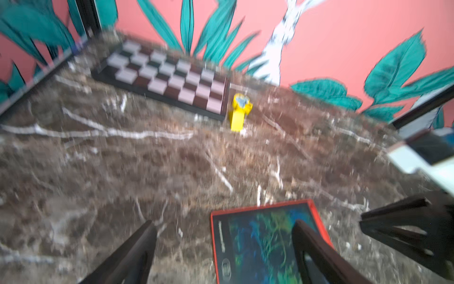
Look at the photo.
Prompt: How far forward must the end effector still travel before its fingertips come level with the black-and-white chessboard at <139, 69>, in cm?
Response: approximately 30 cm

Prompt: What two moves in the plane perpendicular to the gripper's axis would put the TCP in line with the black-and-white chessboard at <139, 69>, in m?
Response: left: 0.18 m; up: 0.06 m

